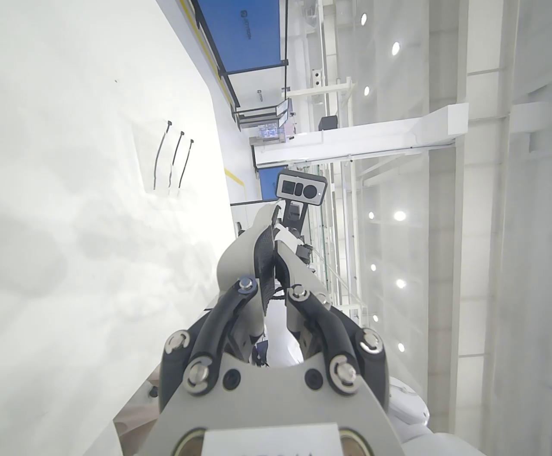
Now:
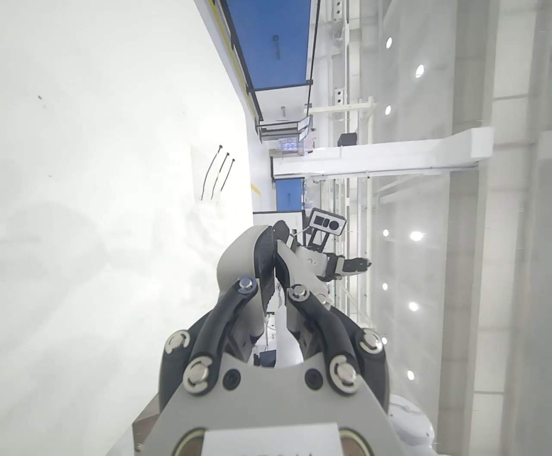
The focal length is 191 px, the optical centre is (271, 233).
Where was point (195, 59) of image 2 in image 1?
[127, 15]
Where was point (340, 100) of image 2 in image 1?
[318, 82]
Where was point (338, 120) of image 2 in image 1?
[317, 104]
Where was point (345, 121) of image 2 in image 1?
[324, 104]
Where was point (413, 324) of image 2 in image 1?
[401, 301]
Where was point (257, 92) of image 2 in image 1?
[230, 76]
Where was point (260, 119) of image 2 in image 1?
[237, 105]
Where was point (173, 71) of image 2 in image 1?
[90, 23]
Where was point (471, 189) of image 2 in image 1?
[449, 166]
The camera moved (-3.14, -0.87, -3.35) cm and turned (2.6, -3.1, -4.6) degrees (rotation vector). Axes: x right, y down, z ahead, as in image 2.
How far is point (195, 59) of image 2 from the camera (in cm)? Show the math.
Same point in image 1: (127, 15)
Lens distortion: small
With the camera's turn undone = (127, 15) rotated by (-2.6, 3.1, 4.6) degrees = (165, 32)
Parallax in x = 165 - 195 = -30 px
Pixels from centre = 165 - 271 = -106 px
Depth = (focal length × move right - pixels from centre × move ahead) / parallax = (191 × (-3.14) - (-106) × (-3.35)) / (-30) = (-599.74 - 355.1) / (-30) = -954.84 / (-30) = 31.8 cm
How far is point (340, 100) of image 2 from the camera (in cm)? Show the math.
Same point in image 1: (318, 82)
Lens distortion: small
With the camera's turn undone = (318, 82) rotated by (-2.6, 3.1, 4.6) degrees = (339, 98)
Parallax in y = 98 - 100 = -2 px, too small to triangulate
Depth by eye ≈ 396.8 cm
